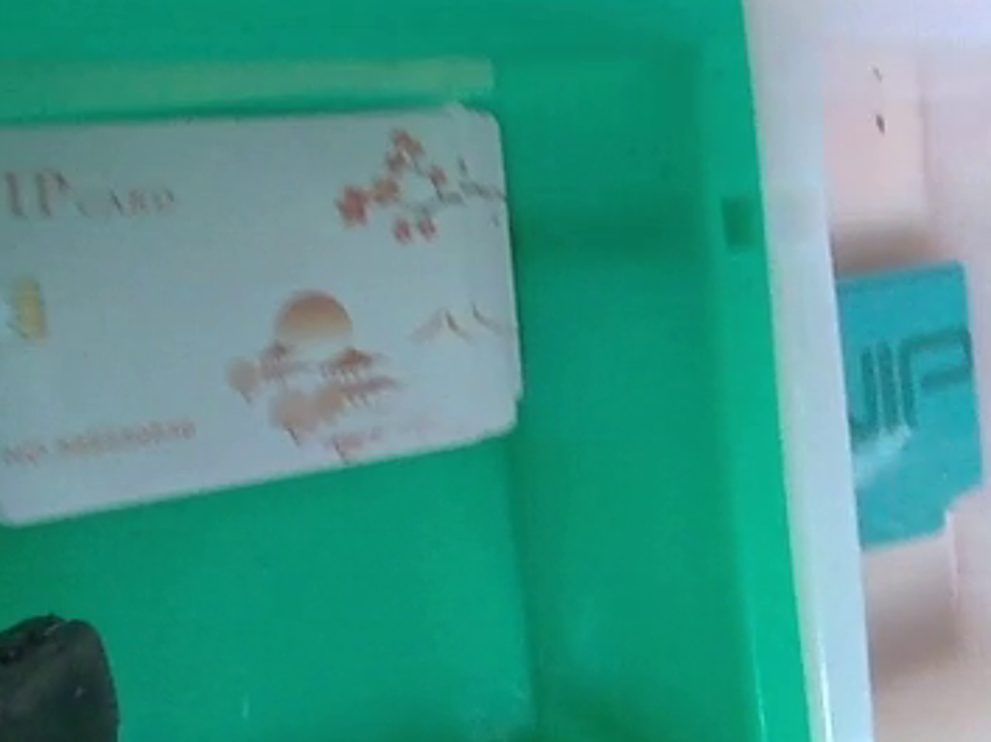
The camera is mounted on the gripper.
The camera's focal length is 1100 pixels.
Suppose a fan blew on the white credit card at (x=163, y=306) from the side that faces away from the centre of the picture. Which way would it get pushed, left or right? Right.
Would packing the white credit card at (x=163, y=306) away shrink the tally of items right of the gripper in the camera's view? No.
